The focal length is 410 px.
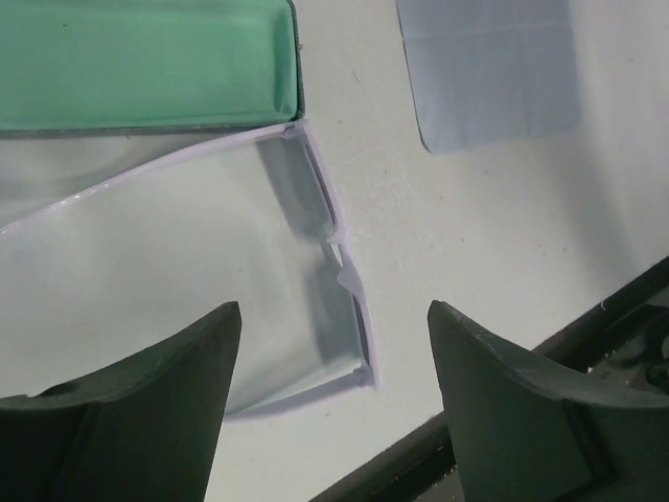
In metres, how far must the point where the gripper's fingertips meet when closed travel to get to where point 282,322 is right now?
0.092

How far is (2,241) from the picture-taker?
0.614 ft

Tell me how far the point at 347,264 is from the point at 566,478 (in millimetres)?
167

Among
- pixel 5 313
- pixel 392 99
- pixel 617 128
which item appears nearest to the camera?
pixel 5 313

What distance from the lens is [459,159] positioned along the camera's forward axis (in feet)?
0.877

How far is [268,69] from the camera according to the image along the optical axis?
0.725ft

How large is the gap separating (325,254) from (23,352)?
0.516 ft

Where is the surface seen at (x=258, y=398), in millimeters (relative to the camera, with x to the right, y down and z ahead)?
(-45, 82, 232)

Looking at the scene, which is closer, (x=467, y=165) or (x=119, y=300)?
(x=119, y=300)

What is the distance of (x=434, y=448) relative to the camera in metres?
0.275

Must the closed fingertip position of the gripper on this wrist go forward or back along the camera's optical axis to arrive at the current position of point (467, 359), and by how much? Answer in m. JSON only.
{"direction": "back", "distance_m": 0.043}

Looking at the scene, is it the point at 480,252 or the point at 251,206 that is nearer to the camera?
the point at 251,206

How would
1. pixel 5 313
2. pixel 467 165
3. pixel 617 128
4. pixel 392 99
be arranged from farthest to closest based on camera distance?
pixel 617 128, pixel 467 165, pixel 392 99, pixel 5 313

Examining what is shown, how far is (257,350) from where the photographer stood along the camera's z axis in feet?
0.755

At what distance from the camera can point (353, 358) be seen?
0.822 feet

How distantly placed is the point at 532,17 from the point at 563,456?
31.0cm

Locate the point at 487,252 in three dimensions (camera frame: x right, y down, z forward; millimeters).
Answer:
(102, -1, 279)

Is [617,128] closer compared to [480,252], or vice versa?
[480,252]

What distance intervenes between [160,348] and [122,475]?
3.4 centimetres

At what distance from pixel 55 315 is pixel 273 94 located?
0.157 meters

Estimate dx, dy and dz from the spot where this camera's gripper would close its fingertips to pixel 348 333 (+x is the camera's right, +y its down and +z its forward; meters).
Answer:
(0.008, 0.030, 0.099)

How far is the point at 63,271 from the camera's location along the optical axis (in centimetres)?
19.6

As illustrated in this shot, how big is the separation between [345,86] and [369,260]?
10.4 cm

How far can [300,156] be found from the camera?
232 mm

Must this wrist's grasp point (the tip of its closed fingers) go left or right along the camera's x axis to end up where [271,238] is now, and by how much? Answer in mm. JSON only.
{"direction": "left", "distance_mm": 36}

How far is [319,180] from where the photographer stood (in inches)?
8.91

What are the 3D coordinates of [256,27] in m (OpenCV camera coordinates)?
(-0.044, -0.122, 0.218)
